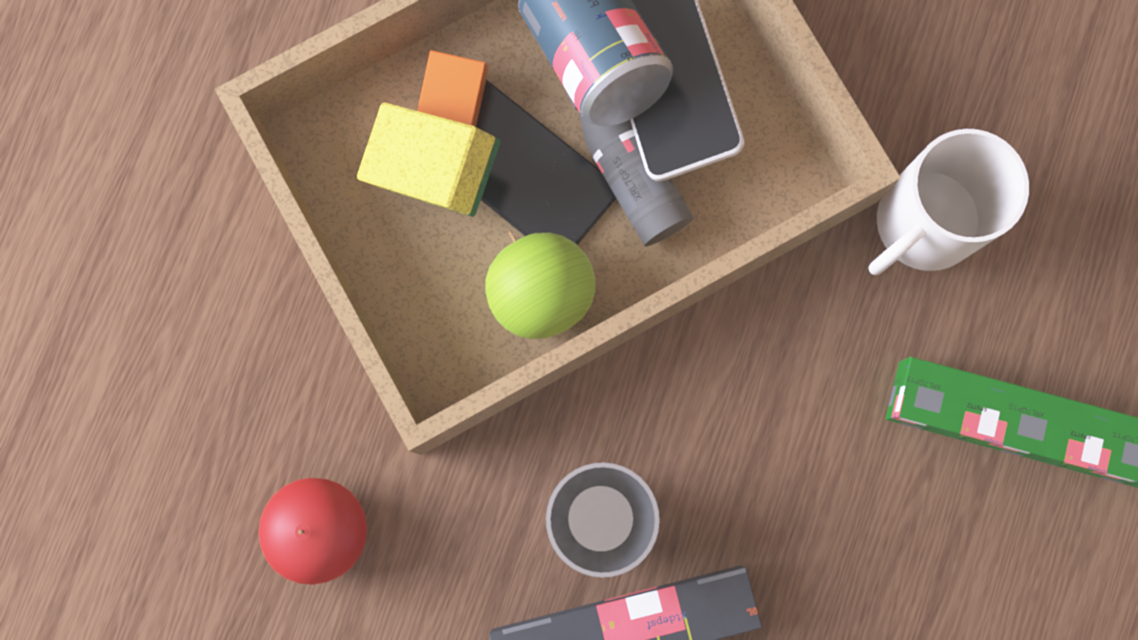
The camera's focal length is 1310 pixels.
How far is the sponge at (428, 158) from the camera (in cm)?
93.6
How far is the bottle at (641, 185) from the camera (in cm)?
98.5
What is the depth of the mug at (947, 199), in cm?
100.1
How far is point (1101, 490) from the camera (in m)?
0.980
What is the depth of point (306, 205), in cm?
101.1
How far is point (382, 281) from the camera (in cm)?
100.4
